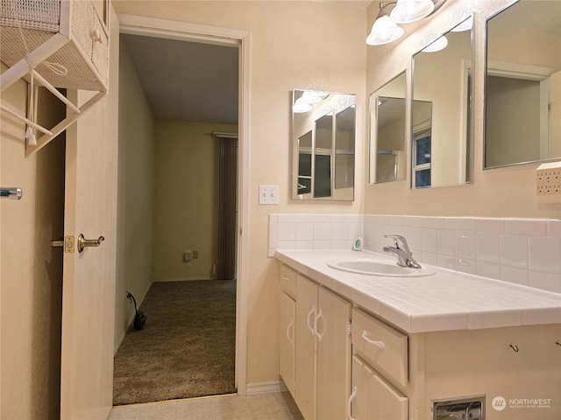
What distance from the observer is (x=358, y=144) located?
2086 millimetres

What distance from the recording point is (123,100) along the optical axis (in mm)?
2609

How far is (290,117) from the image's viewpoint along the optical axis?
1.99 metres

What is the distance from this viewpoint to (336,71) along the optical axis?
206 cm

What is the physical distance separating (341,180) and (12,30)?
5.50 feet

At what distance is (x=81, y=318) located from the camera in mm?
1227

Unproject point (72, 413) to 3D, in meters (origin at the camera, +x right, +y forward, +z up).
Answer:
(-0.73, 1.14, -0.71)

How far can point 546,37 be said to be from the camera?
1.01 meters

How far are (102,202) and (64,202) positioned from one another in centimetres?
24

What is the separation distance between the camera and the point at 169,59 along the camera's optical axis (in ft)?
9.99

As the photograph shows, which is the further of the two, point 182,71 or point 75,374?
point 182,71

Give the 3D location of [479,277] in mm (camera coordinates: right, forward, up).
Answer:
(721, 1187, -247)

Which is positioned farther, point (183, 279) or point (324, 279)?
point (183, 279)

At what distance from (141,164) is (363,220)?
2.73 metres

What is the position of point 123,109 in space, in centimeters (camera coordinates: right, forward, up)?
(-126, 262, 81)

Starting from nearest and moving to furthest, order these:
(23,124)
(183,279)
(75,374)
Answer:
(23,124)
(75,374)
(183,279)

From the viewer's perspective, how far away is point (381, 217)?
73.5 inches

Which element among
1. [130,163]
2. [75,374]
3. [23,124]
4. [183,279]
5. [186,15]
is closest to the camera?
[23,124]

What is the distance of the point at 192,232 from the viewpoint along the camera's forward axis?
514 cm

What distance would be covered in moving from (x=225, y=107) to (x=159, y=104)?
2.83ft

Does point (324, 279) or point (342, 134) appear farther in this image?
point (342, 134)

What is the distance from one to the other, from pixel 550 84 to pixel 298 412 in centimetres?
182

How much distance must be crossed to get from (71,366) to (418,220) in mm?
1526
